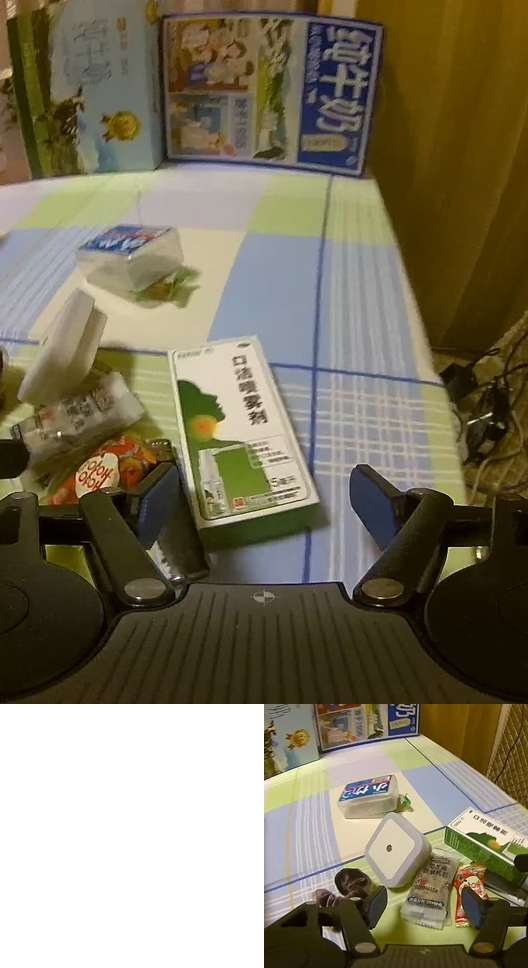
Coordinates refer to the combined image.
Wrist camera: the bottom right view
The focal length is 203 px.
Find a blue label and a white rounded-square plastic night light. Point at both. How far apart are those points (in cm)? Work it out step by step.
Blue label: at (366, 789), depth ≈ 27.0 cm
White rounded-square plastic night light: at (397, 850), depth ≈ 20.0 cm
Offset across the image ≈ 9.9 cm
Depth offset = 27.0 − 20.0 = 7.0 cm
Straight-line distance = √(offset across the image² + depth offset²) = √(9.9² + 7.0²) = 12.1 cm
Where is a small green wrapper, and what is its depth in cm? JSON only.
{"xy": [404, 802], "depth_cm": 29.9}
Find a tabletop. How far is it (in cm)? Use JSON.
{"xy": [444, 777], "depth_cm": 38.0}
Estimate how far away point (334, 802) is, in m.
0.310
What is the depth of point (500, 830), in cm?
24.6
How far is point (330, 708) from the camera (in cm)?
37.4
